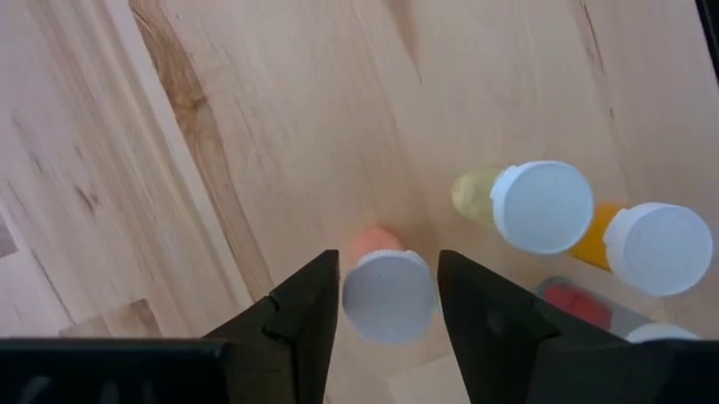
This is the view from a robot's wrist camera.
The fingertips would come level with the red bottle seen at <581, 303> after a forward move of 0.034 m.
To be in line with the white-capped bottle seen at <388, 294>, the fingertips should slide 0.003 m left.
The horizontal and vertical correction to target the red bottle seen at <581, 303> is 0.083 m right and 0.037 m down.
